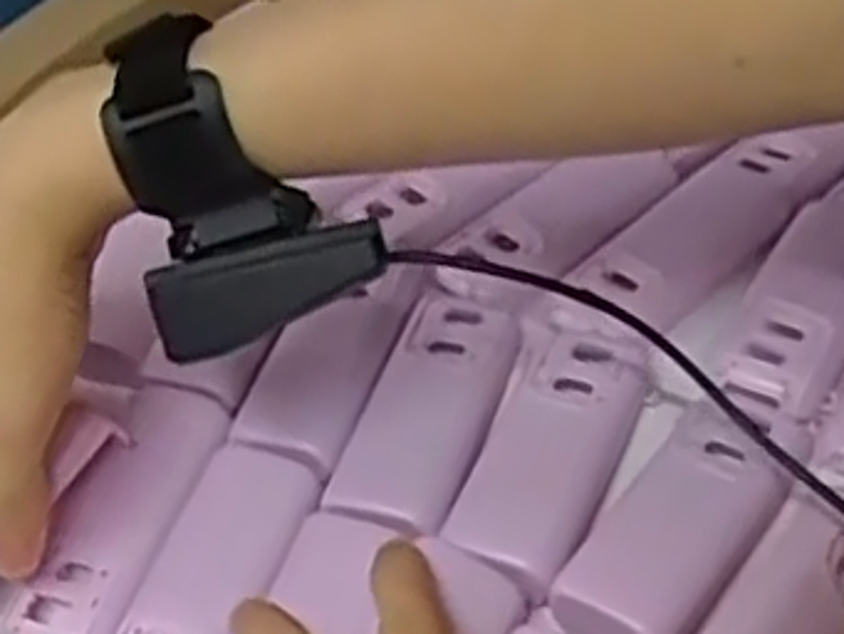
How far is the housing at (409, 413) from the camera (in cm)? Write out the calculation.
Opposite edges: (478, 303), (377, 523)
Actual span ≈ 8.4 cm
Span in pixels = √((478 - 377)² + (523 - 303)²) = 242 px
Focal length ≈ 1380 px
Depth = focal length · actual span / span in pixels = 1380 · 8.4 / 242 = 47.9 cm
